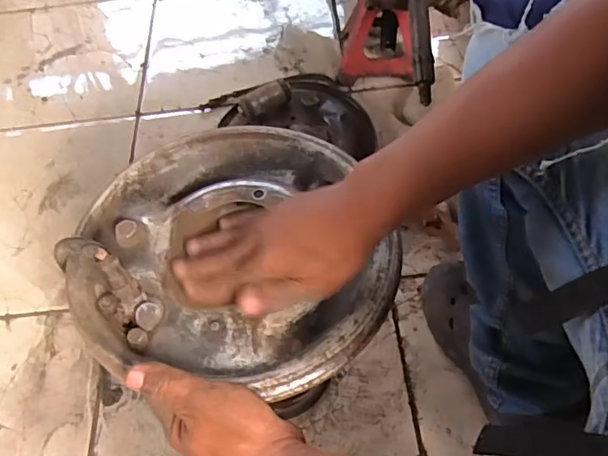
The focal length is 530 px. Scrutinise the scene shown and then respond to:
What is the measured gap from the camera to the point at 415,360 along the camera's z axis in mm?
712

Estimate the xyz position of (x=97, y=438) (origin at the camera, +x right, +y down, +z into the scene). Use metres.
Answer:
(-0.261, 0.266, 0.674)

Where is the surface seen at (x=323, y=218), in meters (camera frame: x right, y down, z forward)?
(0.014, -0.007, 0.382)

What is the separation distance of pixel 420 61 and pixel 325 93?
269mm

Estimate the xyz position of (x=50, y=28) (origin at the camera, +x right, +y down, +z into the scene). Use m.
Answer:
(-0.558, -0.438, 1.171)

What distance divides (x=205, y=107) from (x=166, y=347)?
693mm

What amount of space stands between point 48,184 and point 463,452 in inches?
30.35

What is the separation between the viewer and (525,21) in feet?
1.445

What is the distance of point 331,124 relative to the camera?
2.964 feet

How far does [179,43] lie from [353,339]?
91.6 cm

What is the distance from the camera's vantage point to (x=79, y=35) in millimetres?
1138

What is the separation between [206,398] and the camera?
347 millimetres

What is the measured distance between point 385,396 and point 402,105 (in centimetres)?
53.9

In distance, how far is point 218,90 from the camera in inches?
41.06

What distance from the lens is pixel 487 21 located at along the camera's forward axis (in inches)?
18.31

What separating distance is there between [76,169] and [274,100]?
0.373 meters

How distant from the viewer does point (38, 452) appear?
2.189ft

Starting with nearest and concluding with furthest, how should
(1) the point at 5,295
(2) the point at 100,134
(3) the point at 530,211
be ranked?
1. (3) the point at 530,211
2. (1) the point at 5,295
3. (2) the point at 100,134

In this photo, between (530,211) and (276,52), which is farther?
(276,52)

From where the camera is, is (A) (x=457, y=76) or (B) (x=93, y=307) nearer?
(B) (x=93, y=307)

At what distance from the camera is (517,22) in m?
0.446

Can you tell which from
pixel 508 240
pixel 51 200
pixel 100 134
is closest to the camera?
pixel 508 240
